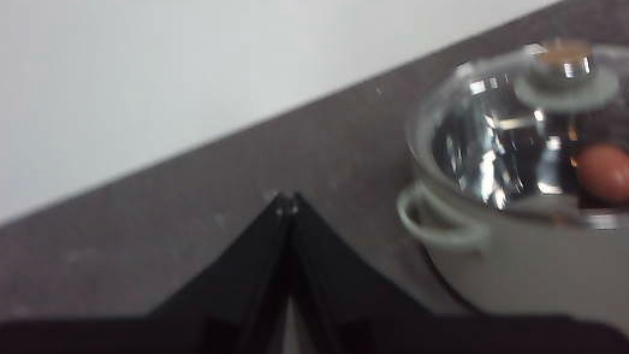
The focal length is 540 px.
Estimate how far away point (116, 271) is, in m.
0.634
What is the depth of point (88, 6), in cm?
72.2
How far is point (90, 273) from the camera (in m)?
0.641
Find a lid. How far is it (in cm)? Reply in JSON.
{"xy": [504, 134], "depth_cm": 52.2}
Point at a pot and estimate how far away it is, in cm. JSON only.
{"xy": [508, 220], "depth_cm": 35.6}
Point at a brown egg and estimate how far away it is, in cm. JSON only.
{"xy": [609, 173], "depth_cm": 43.9}
